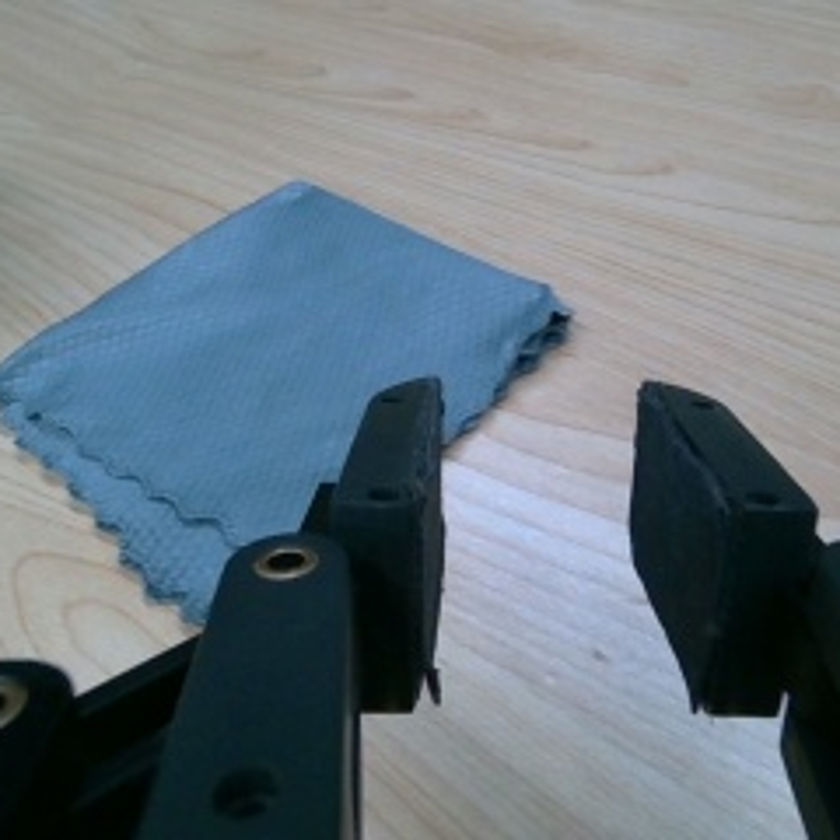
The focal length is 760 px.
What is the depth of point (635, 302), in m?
0.23
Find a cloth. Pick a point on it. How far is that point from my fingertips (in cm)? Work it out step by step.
Where the fingertips would meet: pixel (538, 464), depth ≈ 11.2 cm
Cloth: pixel (187, 393), depth ≈ 21.5 cm
Ahead = object depth − fingertip depth = 21.5 − 11.2 = 10.3 cm
Right of the fingertips ≈ -9.1 cm
Down from the fingertips ≈ -1.4 cm
Total distance = √(ahead² + right² + down²) = √(10.3² + (-9.1)² + (-1.4)²) = 13.8 cm
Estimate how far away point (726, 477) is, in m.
0.07
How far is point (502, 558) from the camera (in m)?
0.17
